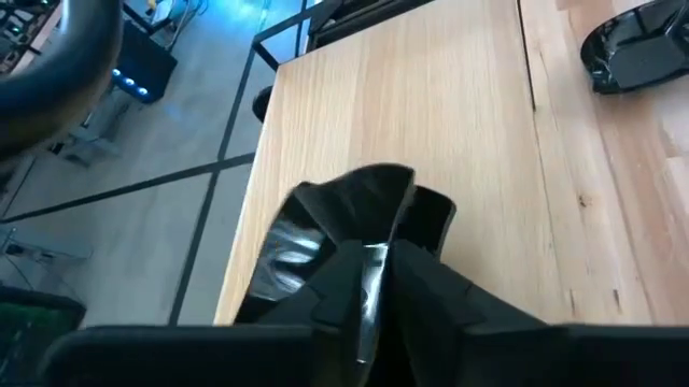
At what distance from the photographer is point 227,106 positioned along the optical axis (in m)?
2.36

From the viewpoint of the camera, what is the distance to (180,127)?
257.9 centimetres

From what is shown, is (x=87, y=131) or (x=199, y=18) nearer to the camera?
(x=87, y=131)

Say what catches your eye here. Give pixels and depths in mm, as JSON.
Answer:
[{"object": "glossy black plate", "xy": [345, 210], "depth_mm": 132}]

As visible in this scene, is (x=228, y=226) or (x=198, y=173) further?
(x=198, y=173)

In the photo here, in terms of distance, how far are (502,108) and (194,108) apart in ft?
9.16

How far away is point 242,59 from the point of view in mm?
2556

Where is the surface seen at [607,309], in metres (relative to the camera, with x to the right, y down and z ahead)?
(0.181, 0.078, 0.240)

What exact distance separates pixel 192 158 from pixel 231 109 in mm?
418

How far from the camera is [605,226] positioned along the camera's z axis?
0.857 feet

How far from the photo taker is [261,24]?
2.67 metres

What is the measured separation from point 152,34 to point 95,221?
6.853 ft

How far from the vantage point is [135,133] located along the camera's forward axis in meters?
2.95

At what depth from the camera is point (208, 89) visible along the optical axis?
2.64 metres

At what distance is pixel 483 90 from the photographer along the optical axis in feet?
0.63

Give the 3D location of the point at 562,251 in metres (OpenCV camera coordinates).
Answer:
(0.167, 0.042, 0.269)

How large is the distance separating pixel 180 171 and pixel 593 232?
241.3 cm

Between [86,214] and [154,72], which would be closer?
[86,214]
